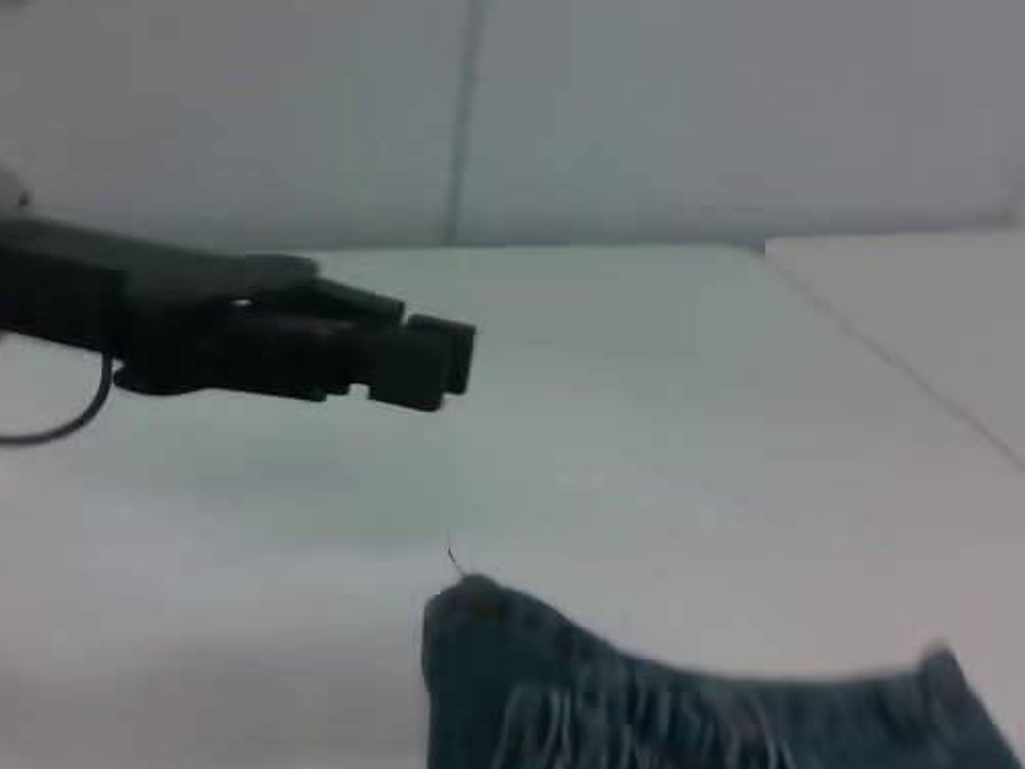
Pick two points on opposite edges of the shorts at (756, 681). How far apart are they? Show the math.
Actual size ≈ 16.8 cm
Opposite edges: (425, 681), (967, 681)
Size in the image = 967 − 425 = 542 px
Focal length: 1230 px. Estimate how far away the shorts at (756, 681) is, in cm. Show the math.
Distance = focal length × actual size ÷ size in the image = 1230 × 16.8 ÷ 542 = 38.1 cm
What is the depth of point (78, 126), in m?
0.70
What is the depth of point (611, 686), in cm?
36.7
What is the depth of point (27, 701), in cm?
38.3
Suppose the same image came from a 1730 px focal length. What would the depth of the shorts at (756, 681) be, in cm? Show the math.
Distance = focal length × actual size ÷ size in the image = 1730 × 16.8 ÷ 542 = 53.6 cm
